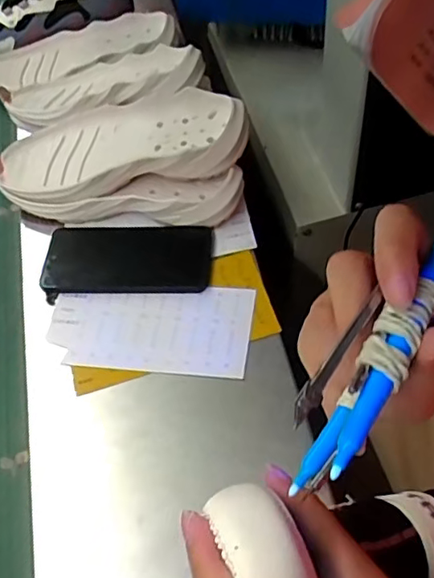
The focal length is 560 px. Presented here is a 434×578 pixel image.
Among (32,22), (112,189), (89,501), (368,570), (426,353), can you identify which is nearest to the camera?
(426,353)

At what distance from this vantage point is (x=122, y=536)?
42.6cm

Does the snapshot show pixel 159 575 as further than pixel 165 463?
No

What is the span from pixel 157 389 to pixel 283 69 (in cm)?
52.4

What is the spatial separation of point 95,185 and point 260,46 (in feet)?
1.286

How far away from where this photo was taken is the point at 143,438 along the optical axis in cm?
46.8

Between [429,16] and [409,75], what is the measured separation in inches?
1.70

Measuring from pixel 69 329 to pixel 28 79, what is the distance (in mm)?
359

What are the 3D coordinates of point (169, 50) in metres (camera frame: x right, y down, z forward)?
(-0.052, -0.264, 0.641)

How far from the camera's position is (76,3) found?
28.41 inches

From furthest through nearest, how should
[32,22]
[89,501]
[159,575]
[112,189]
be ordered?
[32,22] → [112,189] → [89,501] → [159,575]

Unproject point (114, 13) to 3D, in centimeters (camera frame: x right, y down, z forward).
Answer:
(-12.8, -34.6, 73.0)

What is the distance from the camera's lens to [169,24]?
70.1 centimetres

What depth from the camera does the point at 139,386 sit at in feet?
1.622

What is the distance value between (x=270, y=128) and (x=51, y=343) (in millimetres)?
403

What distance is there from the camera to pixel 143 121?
0.589 m

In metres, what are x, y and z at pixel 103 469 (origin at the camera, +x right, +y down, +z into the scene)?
(-0.093, 0.149, 0.458)

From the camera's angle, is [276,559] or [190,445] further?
[190,445]

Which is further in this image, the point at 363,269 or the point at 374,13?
the point at 374,13

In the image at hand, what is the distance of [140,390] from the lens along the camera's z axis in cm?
49.3

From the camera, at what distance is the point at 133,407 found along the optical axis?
484 millimetres

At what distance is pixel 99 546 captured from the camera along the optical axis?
0.425m

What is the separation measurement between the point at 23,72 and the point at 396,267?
25.96 inches
